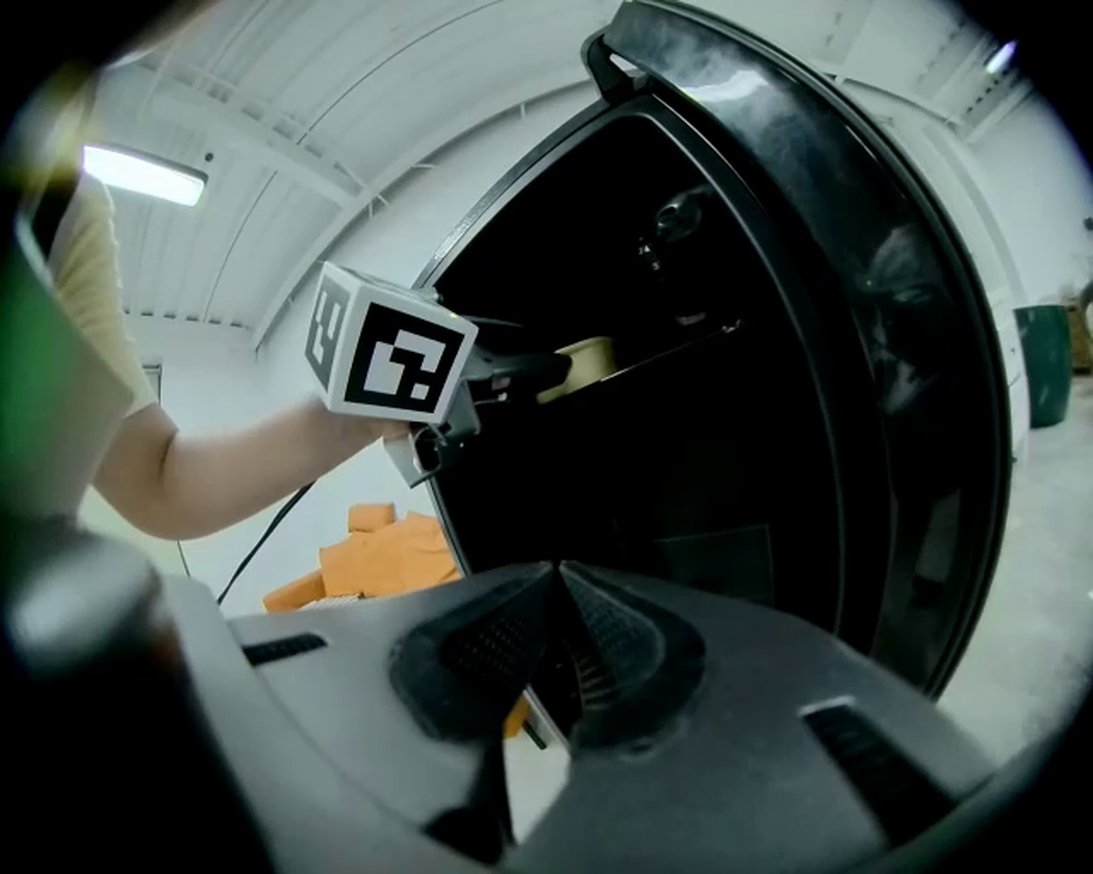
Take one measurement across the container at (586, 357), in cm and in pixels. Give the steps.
Physical size ≈ 4.2 cm
Edge pixels: (564, 347), (581, 386)
Size in pixels = √((581 − 564)² + (386 − 347)²) = 43 px
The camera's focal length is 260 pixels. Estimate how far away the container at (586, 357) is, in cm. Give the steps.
Distance from the camera = focal length × physical size ÷ size in pixels = 260 × 4.2 ÷ 43 = 25.4 cm
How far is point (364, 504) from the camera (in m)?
1.211
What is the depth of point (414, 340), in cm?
11.8
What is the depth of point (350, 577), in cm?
97.4
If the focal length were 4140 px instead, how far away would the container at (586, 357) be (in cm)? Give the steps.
Distance from the camera = focal length × physical size ÷ size in pixels = 4140 × 4.2 ÷ 43 = 404.4 cm
